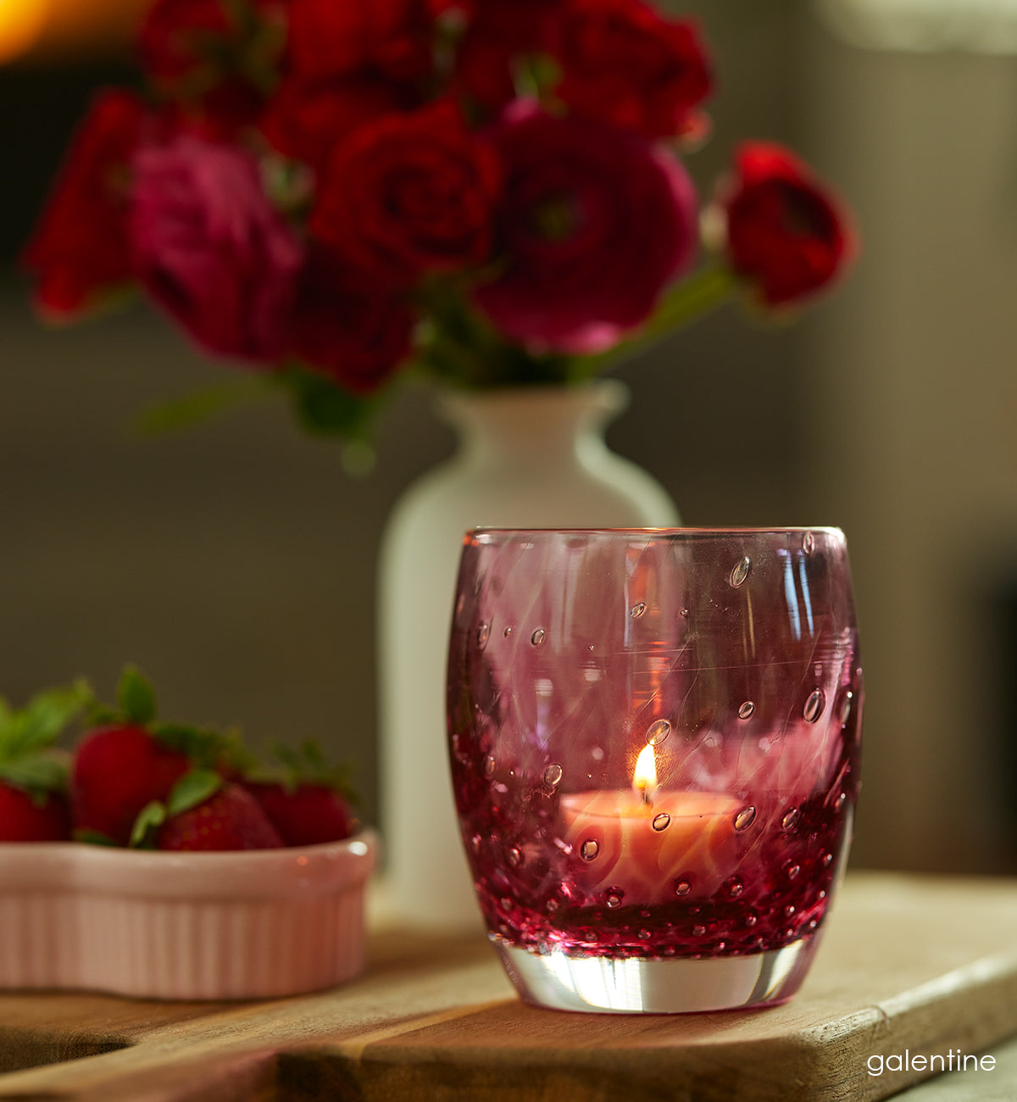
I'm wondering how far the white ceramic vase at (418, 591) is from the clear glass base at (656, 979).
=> Approximately 18.3 centimetres.
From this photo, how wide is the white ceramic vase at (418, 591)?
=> Maybe 7.9 centimetres.
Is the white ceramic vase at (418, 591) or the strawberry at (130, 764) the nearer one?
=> The strawberry, it seems.
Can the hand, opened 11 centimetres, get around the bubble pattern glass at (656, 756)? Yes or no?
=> Yes.
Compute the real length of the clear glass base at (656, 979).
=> around 5.9 centimetres
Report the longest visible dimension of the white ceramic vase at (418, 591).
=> That's around 14.7 centimetres.
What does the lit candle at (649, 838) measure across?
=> 3.4 centimetres wide.
